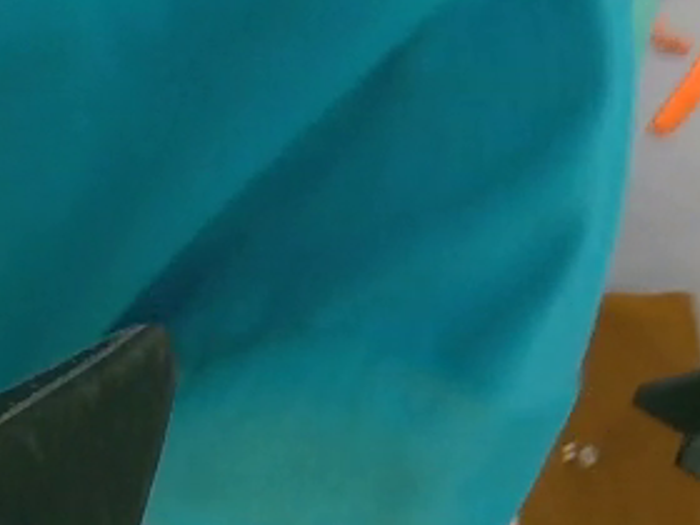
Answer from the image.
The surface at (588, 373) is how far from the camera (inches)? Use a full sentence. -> Seen from the camera, the surface at (588, 373) lies at a depth of 29.0 inches.
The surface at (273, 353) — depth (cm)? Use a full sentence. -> The distance from the camera to the surface at (273, 353) is 31.4 centimeters.
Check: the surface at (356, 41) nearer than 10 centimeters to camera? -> no
